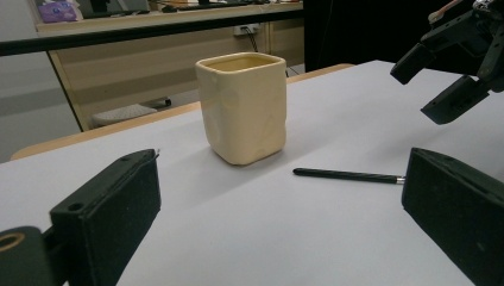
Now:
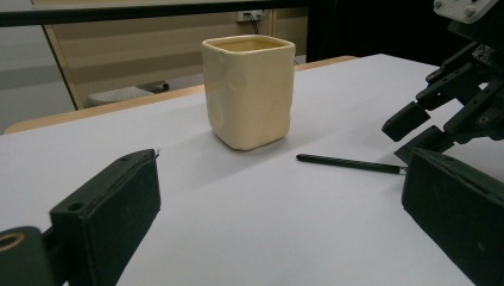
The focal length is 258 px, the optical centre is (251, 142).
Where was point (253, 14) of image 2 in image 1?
[250, 28]
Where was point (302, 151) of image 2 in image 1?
[299, 165]
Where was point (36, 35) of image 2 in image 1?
[41, 61]
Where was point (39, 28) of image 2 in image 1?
[44, 54]
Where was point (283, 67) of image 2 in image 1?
[275, 82]
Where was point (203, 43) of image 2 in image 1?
[197, 64]
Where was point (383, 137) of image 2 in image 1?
[381, 145]
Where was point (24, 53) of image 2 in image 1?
[30, 78]
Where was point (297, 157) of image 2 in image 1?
[294, 172]
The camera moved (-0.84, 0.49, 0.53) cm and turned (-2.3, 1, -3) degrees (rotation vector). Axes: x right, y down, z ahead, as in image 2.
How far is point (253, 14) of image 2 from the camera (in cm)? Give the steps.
Same point in image 1: (250, 28)
Lens distortion: small
With the camera's turn undone = (250, 28) rotated by (2.3, -1, 3) degrees = (252, 15)
Parallax in x = 252 - 253 = -1 px, too small to triangulate
Depth ≈ 152.2 cm
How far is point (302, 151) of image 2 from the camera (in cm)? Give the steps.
Same point in image 1: (299, 165)
Lens distortion: small
With the camera's turn undone = (299, 165) rotated by (2.3, -1, 3) degrees = (293, 157)
Parallax in x = 293 - 302 = -9 px, too small to triangulate
Depth ≈ 29.0 cm
